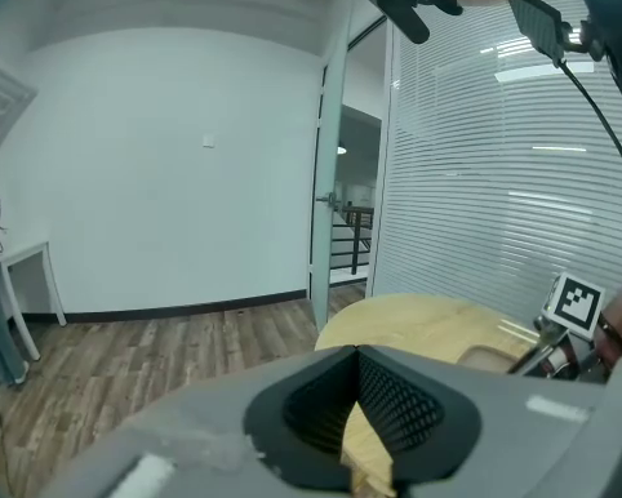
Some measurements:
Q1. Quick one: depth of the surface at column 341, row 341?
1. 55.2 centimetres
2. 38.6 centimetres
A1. 2.

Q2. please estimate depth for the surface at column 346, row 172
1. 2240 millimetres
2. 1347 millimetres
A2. 1.

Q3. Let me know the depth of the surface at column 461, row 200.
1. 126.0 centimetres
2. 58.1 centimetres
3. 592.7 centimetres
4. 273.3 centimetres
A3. 2.

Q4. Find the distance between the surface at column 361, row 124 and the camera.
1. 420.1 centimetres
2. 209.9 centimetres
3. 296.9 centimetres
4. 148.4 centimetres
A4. 2.

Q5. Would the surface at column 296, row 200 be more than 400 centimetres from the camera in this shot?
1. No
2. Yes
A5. 1.

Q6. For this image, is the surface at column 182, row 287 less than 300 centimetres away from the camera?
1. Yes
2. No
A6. 1.

